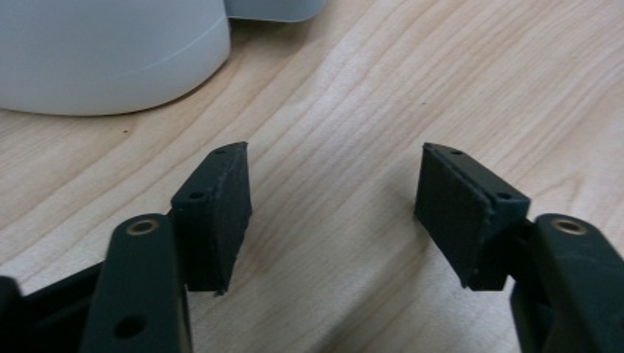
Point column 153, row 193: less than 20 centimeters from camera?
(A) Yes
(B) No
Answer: A
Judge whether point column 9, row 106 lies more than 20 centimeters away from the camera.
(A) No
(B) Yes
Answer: A
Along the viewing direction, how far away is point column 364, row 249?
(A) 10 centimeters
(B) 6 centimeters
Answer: A
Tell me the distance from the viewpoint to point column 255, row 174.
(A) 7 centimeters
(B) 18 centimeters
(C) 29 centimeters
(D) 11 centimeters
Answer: D
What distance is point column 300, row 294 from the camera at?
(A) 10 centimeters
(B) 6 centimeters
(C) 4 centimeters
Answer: A
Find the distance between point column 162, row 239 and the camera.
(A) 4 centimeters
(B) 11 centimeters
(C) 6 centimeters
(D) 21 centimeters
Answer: C
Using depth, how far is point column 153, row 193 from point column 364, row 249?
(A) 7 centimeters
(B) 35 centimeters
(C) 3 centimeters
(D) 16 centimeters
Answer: A
